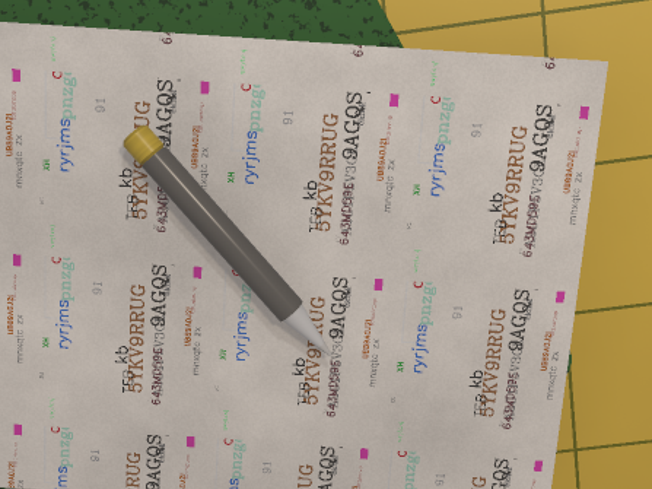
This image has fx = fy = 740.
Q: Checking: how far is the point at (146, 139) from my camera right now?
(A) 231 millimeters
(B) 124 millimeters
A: A
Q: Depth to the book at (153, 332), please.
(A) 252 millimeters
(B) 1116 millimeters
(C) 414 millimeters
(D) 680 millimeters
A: A
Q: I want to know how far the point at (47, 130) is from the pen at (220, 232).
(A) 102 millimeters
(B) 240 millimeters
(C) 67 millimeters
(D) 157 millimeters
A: C
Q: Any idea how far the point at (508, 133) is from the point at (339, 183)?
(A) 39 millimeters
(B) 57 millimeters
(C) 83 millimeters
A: B
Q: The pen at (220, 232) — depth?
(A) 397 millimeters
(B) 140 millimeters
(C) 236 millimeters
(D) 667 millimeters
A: C
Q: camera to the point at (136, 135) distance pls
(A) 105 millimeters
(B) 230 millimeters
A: B
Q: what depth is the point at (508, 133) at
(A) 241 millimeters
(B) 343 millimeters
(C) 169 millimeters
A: A
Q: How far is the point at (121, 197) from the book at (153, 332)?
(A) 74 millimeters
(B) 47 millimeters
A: B
